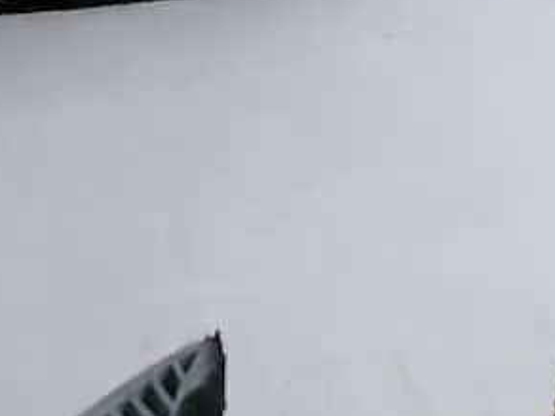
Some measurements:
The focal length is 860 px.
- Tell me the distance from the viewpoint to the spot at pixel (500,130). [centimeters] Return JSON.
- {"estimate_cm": 31.0}
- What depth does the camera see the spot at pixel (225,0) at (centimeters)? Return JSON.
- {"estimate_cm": 33.9}
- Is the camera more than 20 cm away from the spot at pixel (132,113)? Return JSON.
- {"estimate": true}
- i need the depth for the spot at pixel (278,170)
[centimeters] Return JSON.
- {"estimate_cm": 28.3}
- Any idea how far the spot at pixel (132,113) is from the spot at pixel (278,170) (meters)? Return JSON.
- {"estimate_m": 0.054}
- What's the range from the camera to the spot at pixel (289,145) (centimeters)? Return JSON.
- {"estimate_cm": 29.1}
